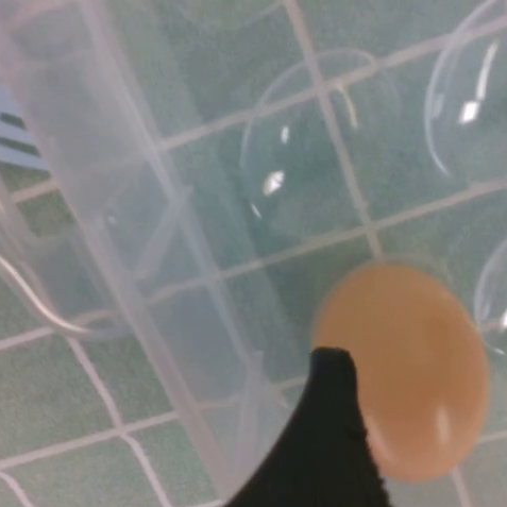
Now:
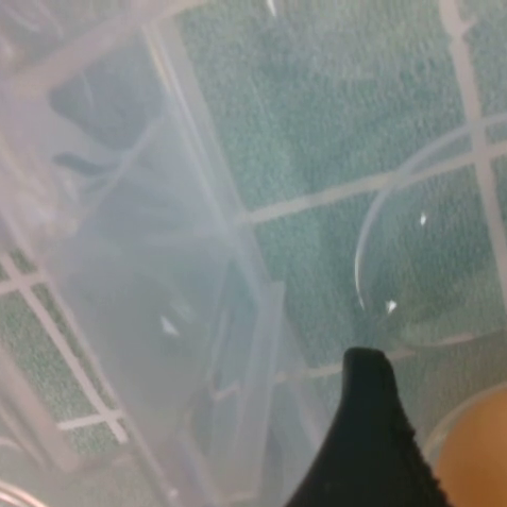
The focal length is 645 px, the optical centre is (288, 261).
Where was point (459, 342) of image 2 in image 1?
[326, 241]
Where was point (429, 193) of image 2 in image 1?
[289, 120]
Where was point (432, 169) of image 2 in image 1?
[288, 101]
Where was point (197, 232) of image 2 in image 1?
[124, 159]
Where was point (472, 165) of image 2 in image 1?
[316, 97]
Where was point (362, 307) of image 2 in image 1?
[252, 215]
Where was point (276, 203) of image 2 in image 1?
[180, 132]
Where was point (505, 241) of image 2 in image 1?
[347, 156]
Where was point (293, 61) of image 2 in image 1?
[182, 23]
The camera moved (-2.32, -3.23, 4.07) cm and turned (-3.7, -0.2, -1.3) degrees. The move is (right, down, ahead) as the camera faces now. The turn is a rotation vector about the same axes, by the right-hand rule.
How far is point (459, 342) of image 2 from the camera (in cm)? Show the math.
In image 1: (326, 241)
Lens distortion: small
Corrected for the turn = (326, 241) rotated by (3.7, 0.2, 1.3) degrees = (329, 200)
Disparity in y = 200 - 342 = -142 px
Pixels from centre = 200 - 261 = -61 px
Depth = (focal length * move down - pixels from centre * move ahead) / disparity = (645 * (-3.23) - (-61) * 4.07) / (-142) = (-2083.35 - (-248.27)) / (-142) = -1835.08 / (-142) = 12.9 cm
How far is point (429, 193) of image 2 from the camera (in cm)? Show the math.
In image 1: (289, 120)
Lens distortion: small
Corrected for the turn = (289, 120) rotated by (3.7, 0.2, 1.3) degrees = (295, 76)
Disparity in x = 295 - 429 = -134 px
Pixels from centre = 295 - 288 = 7 px
Depth = (focal length * move right - pixels from centre * move ahead) / disparity = (645 * (-2.32) - 7 * 4.07) / (-134) = (-1496.4 - 28.49) / (-134) = -1524.89 / (-134) = 11.4 cm
